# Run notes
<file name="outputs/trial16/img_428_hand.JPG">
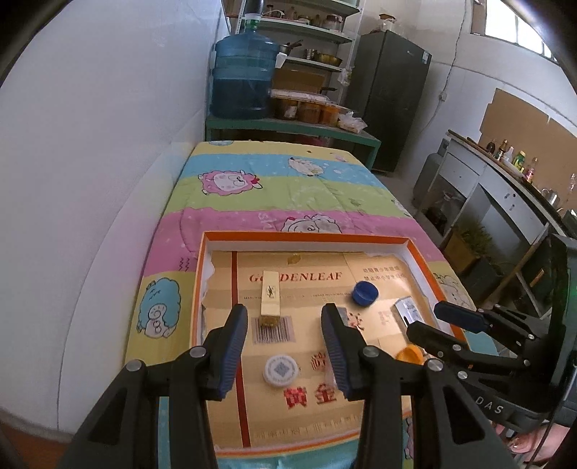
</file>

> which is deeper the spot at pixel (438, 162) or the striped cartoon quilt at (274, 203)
The spot at pixel (438, 162).
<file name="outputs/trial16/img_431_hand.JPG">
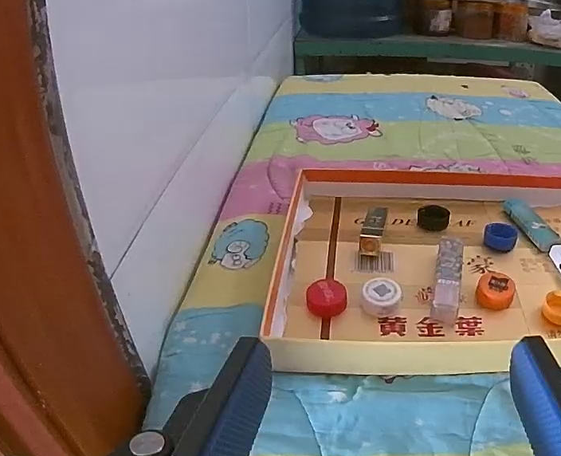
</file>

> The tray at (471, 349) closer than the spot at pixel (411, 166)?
Yes.
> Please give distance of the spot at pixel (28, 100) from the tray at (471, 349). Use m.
0.282 m.
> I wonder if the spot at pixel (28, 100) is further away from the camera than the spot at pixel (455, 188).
No.
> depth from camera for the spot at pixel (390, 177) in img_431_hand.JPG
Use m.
0.470 m.
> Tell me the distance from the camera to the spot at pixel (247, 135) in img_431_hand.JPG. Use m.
0.649 m.
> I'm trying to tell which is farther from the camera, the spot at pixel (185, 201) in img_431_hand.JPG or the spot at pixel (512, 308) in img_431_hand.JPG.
The spot at pixel (185, 201) in img_431_hand.JPG.
